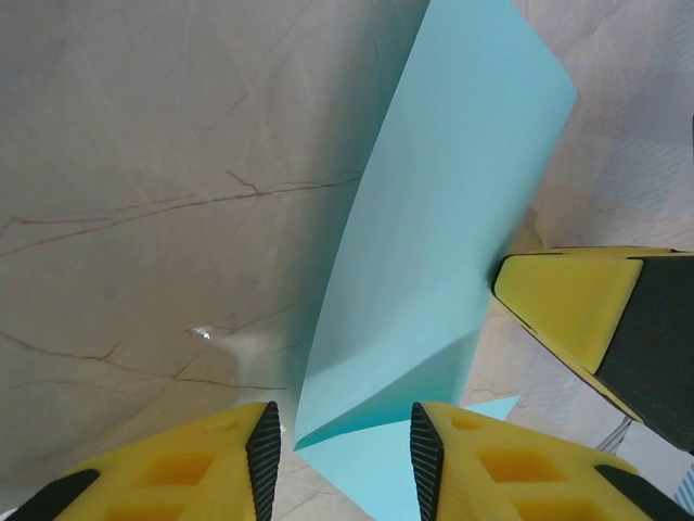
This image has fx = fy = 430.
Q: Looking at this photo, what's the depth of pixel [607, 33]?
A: 14.3 centimeters.
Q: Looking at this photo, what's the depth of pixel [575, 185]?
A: 17.2 centimeters.
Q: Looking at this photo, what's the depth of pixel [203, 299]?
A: 8.1 centimeters.
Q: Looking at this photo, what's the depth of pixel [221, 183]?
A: 7.5 centimeters.
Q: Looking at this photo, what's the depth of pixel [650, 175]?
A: 23.2 centimeters.
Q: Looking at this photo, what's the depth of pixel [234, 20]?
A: 6.6 centimeters.
